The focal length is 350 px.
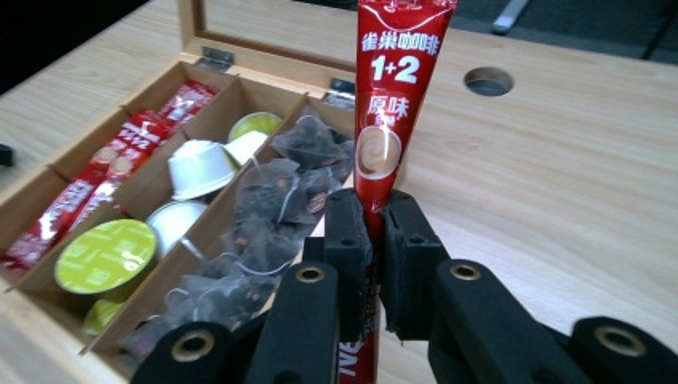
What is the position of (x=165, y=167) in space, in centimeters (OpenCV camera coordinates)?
(-12.8, -1.8, 25.6)

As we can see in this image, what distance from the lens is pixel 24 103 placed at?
0.436m

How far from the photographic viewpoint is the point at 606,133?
0.304 m

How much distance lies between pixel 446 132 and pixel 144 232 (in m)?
0.263

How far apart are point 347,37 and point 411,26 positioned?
1.283ft

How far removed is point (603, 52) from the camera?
1.320 metres

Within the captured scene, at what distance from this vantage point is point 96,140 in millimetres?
273

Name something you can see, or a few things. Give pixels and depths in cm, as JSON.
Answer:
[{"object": "glossy red coffee stick", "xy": [387, 120], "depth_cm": 8.8}]

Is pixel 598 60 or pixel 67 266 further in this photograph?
pixel 598 60

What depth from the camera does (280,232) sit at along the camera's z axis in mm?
219

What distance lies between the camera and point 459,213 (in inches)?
10.85

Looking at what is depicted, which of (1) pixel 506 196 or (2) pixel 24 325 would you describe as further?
(1) pixel 506 196

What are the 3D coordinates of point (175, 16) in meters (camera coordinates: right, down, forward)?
(-0.248, -0.266, 0.524)

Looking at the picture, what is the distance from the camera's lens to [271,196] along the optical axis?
0.221 meters

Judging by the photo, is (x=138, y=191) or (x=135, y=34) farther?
(x=135, y=34)

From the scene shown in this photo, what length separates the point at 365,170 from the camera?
0.094 metres

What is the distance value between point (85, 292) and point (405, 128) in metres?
0.200

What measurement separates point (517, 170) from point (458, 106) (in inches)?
3.59
